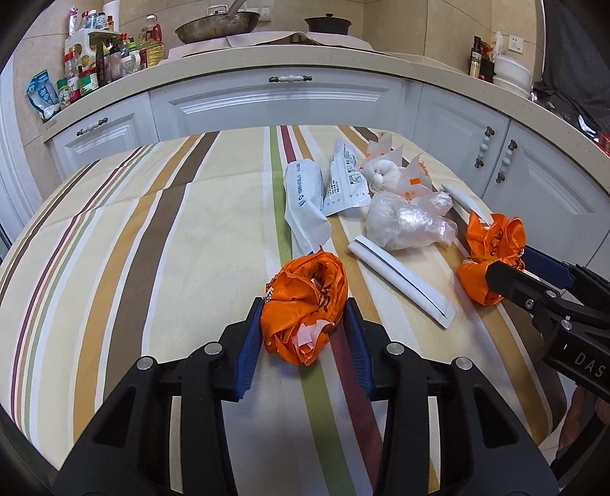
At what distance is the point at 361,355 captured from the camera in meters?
0.078

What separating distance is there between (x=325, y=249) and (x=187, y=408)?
139 mm

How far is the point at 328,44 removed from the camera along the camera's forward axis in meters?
0.492

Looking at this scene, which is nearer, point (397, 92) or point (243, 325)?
point (243, 325)

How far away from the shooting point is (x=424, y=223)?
0.487 ft

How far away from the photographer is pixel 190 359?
0.067 m

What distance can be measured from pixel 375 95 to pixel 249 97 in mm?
392

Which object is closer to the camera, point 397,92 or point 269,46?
point 269,46

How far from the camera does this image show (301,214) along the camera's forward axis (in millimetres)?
153

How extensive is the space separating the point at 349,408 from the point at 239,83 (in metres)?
0.677

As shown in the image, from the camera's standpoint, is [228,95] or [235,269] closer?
[235,269]

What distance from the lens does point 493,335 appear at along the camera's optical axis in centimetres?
11.6

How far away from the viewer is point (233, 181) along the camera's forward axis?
24.0cm

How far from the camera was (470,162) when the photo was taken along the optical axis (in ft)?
1.616

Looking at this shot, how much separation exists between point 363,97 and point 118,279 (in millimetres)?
761

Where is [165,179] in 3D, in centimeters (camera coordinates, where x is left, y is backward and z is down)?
(17.9, -25.3, -8.6)

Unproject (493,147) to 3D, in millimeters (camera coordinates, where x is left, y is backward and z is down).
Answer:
(-462, -403, -245)

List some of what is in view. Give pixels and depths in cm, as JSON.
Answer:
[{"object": "striped tablecloth", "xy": [152, 248], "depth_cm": 16.7}, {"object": "small crumpled orange bag", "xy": [305, 305], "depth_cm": 10.4}]
